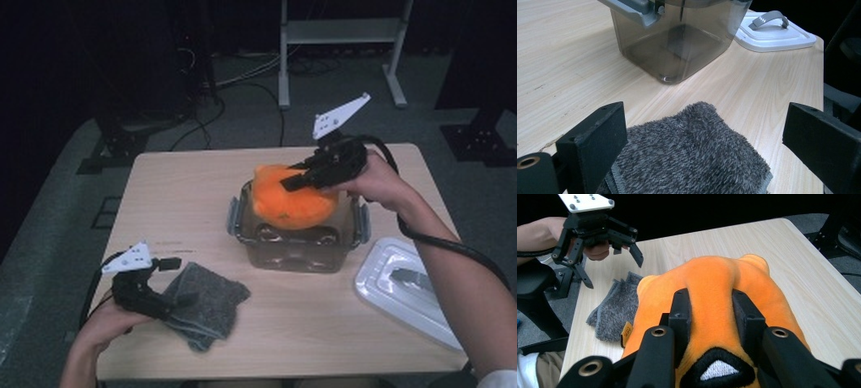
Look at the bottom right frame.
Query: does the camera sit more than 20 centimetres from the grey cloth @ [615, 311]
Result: yes
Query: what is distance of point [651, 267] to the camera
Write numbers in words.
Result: forty-seven centimetres
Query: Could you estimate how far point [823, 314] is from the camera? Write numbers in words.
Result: thirty-six centimetres
